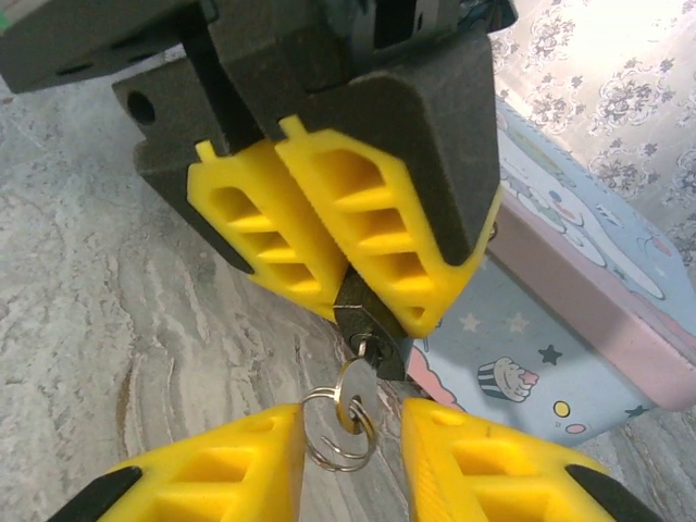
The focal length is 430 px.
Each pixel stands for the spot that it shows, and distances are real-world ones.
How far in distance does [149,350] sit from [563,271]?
121mm

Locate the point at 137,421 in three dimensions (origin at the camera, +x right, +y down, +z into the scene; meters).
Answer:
(-0.056, 0.042, 0.110)

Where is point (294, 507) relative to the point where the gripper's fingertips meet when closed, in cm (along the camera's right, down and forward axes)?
(-1.2, 1.2, -1.2)

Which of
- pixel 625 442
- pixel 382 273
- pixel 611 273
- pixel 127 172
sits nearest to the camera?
pixel 382 273

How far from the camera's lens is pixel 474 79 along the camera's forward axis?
3.10 inches

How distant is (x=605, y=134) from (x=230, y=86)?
0.552 metres

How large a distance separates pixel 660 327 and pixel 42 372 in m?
0.166

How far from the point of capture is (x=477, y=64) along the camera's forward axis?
82mm

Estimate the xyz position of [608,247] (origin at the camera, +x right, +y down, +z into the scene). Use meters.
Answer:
(0.089, -0.005, 0.146)

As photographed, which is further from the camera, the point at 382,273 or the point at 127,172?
the point at 127,172

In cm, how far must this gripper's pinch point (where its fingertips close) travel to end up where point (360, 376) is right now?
1.0

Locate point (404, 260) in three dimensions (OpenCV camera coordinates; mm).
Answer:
(11, 0, 85)

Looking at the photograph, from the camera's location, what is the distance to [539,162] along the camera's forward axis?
17.4cm

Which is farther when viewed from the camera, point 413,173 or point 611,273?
point 611,273

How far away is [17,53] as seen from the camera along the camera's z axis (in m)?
0.072

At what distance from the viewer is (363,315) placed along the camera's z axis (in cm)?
9.3

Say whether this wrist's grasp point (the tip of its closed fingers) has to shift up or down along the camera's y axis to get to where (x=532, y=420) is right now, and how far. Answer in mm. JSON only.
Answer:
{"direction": "down", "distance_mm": 19}

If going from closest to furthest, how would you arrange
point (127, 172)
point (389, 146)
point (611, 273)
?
point (389, 146), point (611, 273), point (127, 172)

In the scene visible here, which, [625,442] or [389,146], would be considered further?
[625,442]

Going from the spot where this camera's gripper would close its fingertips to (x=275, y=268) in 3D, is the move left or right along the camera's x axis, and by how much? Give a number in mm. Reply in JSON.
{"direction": "left", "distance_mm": 18}

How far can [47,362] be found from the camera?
0.353ft

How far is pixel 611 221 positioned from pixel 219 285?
156 mm

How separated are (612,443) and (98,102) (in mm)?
295

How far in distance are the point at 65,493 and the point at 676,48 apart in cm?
60.6

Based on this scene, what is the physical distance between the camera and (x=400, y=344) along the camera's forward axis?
10.1 centimetres

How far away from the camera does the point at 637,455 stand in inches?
8.88

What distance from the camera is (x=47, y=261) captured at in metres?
0.123
